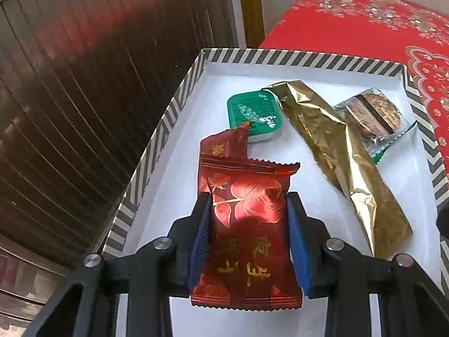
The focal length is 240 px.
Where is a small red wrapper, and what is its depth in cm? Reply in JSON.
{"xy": [224, 143], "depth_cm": 16.9}
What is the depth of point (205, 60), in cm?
25.1
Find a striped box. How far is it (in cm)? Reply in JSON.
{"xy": [157, 150], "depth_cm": 17.8}
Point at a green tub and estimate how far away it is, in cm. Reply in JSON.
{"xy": [254, 113], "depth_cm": 20.2}
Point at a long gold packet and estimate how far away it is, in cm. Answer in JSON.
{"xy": [343, 163], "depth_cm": 15.2}
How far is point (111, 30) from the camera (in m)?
0.300
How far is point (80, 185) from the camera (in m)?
0.315
